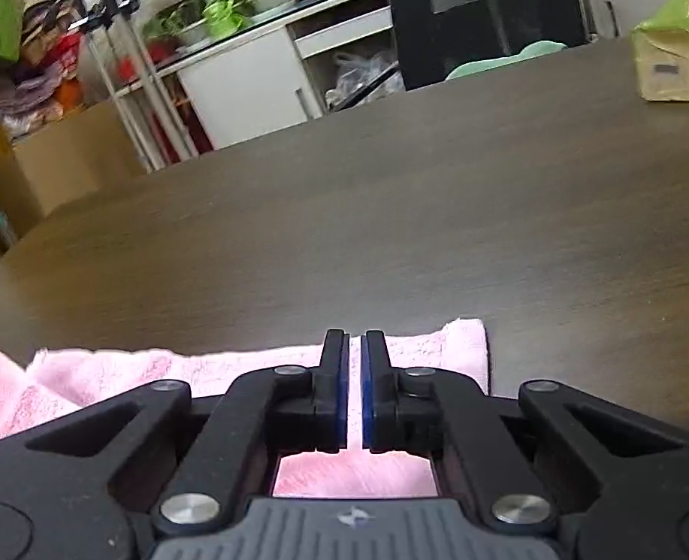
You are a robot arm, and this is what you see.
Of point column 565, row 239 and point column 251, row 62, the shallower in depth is point column 565, row 239.
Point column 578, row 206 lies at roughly 19.3 cm from the camera.
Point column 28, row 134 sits 147.0 cm from the camera.
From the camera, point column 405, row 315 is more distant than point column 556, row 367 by 4.6 cm.
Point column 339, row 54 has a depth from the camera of 150.5 cm.
